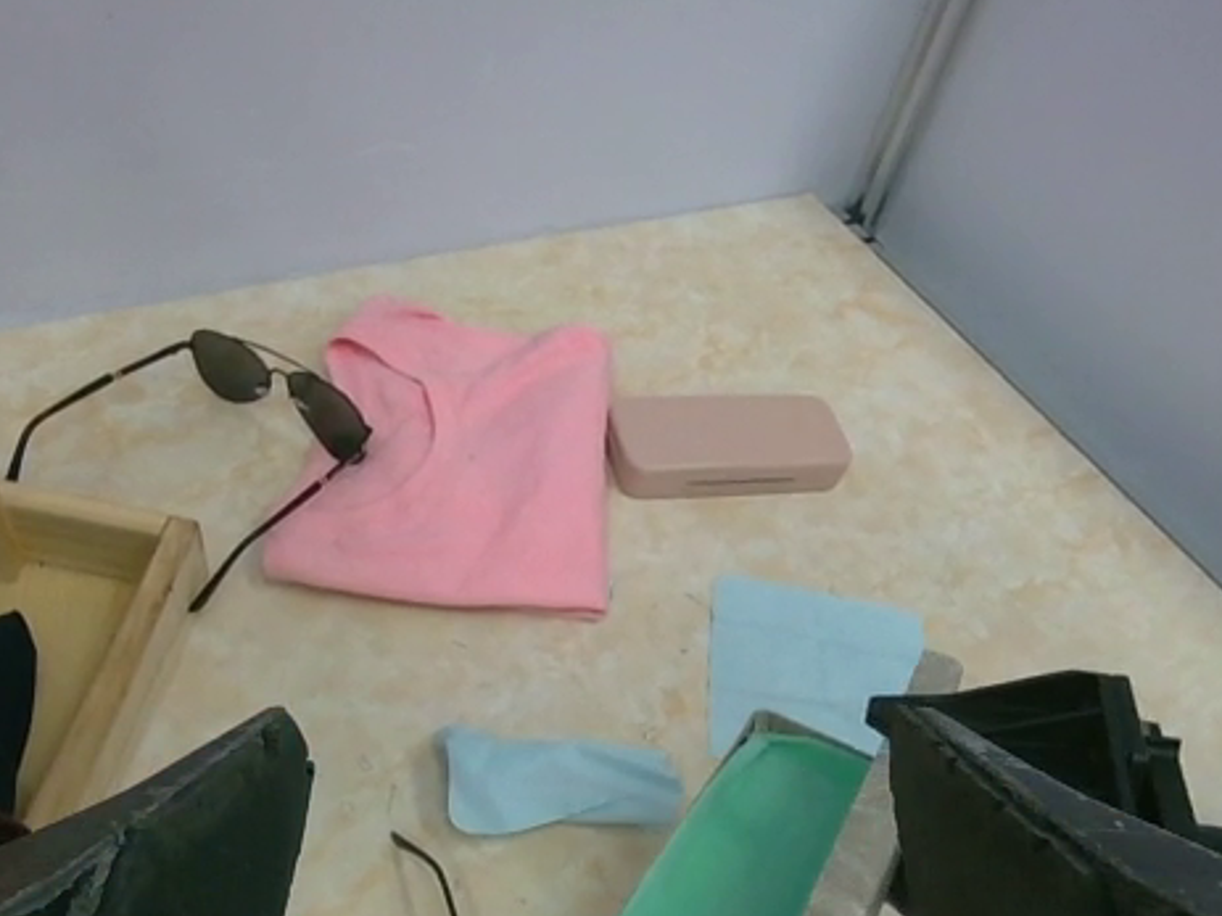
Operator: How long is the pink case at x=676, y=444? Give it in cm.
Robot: Around 16.8 cm, longest side.
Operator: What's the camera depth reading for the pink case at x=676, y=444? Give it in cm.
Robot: 67.9 cm, roughly.
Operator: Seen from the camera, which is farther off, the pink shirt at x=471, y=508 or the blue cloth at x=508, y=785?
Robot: That's the pink shirt.
